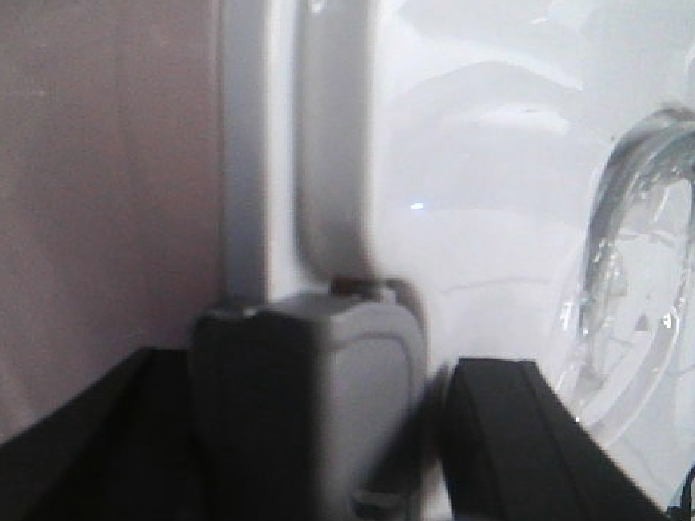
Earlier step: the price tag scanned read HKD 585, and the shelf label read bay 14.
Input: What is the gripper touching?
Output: A white appliance-like object's edge
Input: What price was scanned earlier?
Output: The scanned price was HKD 585.
Input: distance point (385, 484) and the spot at (311, 398)
Output: Approximately 2.6 cm
Input: How far away does point (25, 75) sit from the point where this was shot?
Output: Approximately 10.7 cm
Input: I want to know how far the spot at (311, 398) is from the camera.
Output: Approximately 8.3 cm
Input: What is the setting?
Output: It is a close-up of a glossy white surface, with a dull pinkish-brown area to the left.
Input: Please tell me the depth of point (385, 484) as seen from the camera.
Output: Approximately 10.2 cm
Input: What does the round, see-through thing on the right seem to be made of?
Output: Clear plastic or glass
